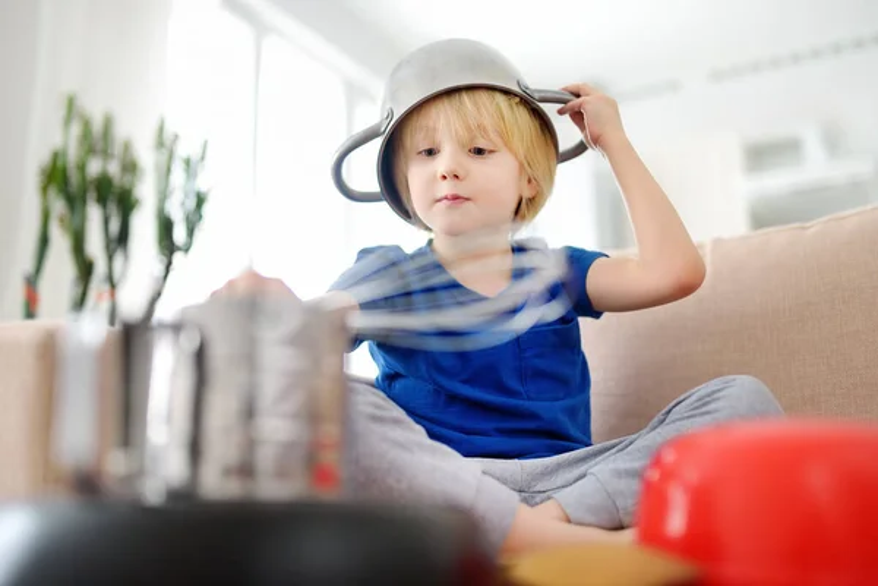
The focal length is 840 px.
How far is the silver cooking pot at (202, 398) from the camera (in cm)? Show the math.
Edges: (55, 398), (343, 398)
Real span ≈ 13.8 cm
Span in the image = 343 − 55 = 288 px
Distance from the camera = focal length × real span / span in the image = 840 × 13.8 / 288 = 40.2 cm
